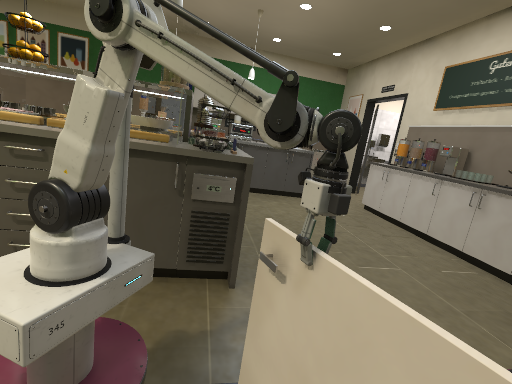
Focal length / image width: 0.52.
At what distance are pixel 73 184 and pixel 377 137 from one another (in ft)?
26.86

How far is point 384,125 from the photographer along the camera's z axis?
765.3 centimetres

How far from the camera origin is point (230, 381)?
1144mm

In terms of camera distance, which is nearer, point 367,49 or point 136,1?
point 136,1

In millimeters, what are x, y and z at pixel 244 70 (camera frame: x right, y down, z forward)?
(-279, -2949, 6623)

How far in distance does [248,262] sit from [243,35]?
5.31m

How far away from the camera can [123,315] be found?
56.11 inches

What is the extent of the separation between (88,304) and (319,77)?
7401 millimetres

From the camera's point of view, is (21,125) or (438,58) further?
(438,58)

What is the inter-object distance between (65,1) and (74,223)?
7.04 metres

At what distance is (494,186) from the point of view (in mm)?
2965

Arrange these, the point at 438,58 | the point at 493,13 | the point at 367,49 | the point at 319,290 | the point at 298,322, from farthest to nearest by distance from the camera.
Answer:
the point at 367,49, the point at 438,58, the point at 493,13, the point at 298,322, the point at 319,290

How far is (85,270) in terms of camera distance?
67.8cm

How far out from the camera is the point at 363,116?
6215mm

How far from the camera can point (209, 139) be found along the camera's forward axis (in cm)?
157.9

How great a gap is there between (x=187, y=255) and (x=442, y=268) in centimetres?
253.4

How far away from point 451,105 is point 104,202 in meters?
4.81

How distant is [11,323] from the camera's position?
1.733 ft

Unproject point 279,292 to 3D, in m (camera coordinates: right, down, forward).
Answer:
(0.054, 0.232, 0.630)

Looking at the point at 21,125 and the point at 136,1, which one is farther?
the point at 21,125

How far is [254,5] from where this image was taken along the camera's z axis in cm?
438.3

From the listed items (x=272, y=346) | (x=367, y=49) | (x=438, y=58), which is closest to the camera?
(x=272, y=346)

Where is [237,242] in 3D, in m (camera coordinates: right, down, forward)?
(-0.119, 0.324, 1.750)
